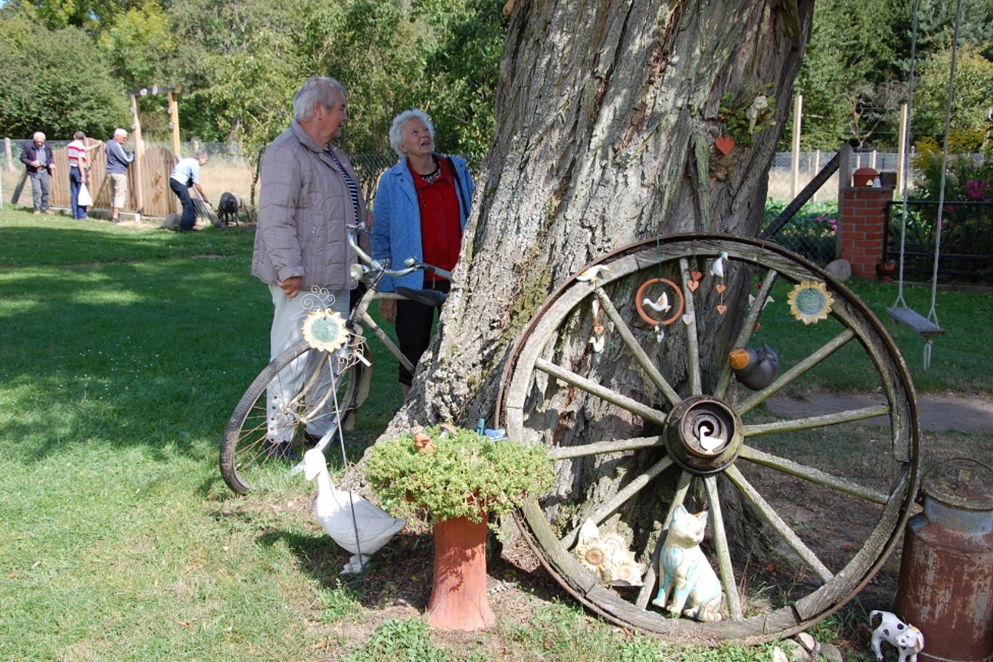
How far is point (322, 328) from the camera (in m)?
3.586
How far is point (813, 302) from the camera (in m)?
3.119
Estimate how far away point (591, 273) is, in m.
3.232
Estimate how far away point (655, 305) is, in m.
3.316
